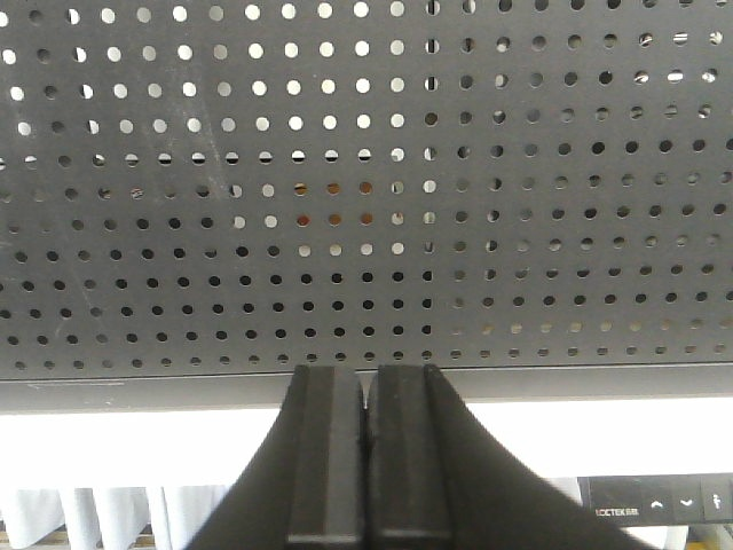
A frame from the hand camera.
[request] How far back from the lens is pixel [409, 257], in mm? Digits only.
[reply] 292
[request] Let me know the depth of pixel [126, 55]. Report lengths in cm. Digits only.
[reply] 25.5
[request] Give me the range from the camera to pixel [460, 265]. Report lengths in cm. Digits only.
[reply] 29.5
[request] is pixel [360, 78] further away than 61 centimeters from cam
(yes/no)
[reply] no
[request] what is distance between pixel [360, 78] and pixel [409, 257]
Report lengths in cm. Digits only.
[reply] 9.1
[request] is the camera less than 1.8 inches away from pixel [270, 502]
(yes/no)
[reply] no
